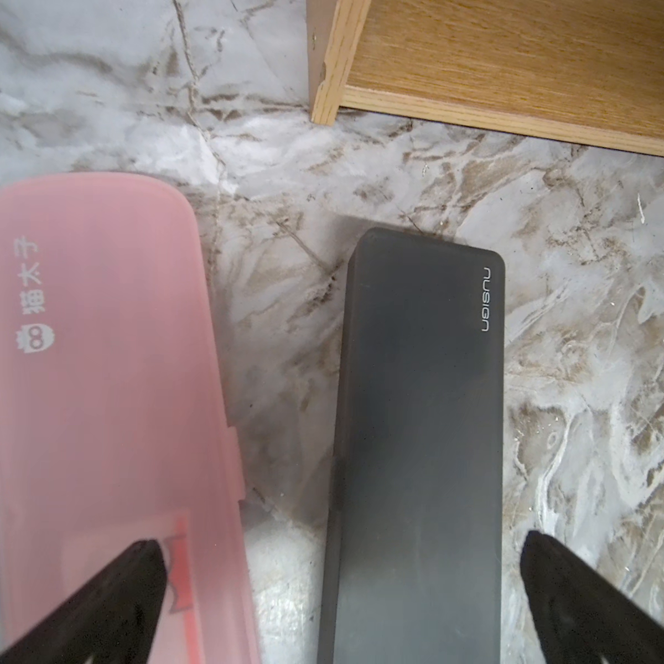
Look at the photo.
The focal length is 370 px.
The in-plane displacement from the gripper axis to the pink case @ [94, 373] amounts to 85 mm to the left and 23 mm up.
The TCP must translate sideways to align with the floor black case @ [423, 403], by 32 mm to the right.
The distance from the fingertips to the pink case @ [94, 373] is 100 mm.
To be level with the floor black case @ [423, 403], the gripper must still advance 60 mm.
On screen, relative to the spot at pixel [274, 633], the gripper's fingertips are higher.
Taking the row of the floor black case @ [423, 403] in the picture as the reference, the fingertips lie below it.
